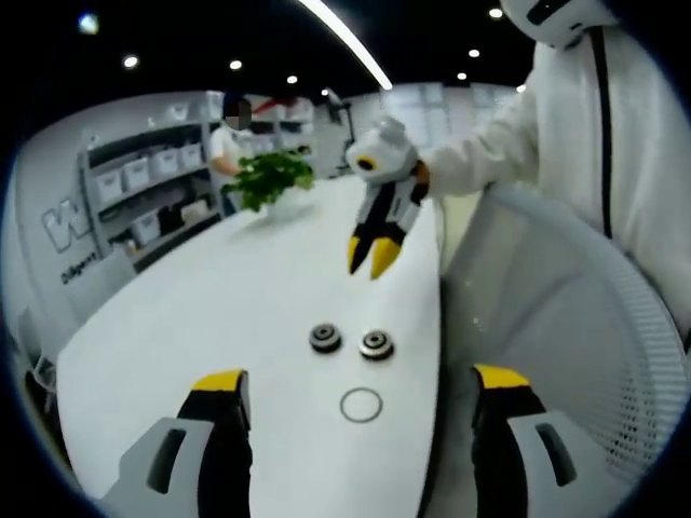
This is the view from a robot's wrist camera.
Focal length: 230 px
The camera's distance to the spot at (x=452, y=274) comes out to 368 mm.
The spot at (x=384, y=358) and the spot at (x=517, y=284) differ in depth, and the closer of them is the spot at (x=517, y=284).
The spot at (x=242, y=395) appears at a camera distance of 80 mm.
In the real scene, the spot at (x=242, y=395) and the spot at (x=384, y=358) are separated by 211 mm, point to point.
